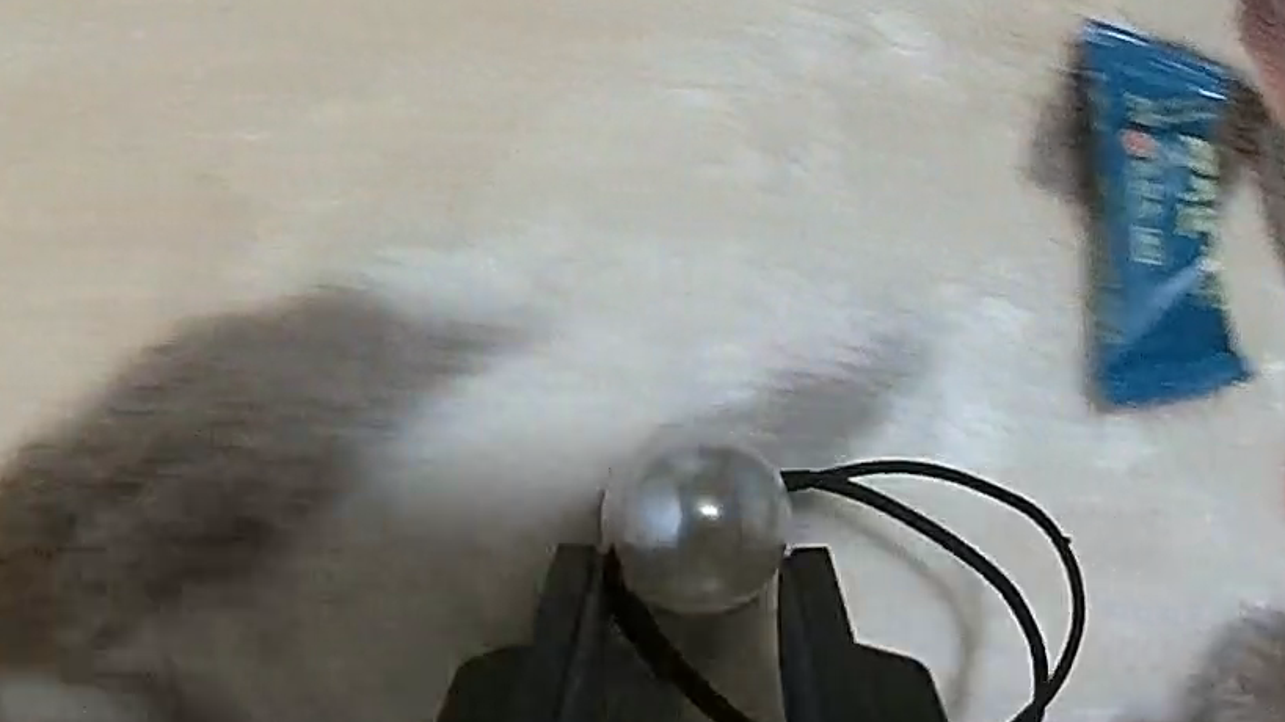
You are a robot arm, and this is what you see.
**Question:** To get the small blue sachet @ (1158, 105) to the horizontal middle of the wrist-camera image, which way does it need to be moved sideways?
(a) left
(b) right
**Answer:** a

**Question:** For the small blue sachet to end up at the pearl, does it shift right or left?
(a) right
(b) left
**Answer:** b

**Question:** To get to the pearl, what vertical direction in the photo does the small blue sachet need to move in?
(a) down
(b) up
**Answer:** a

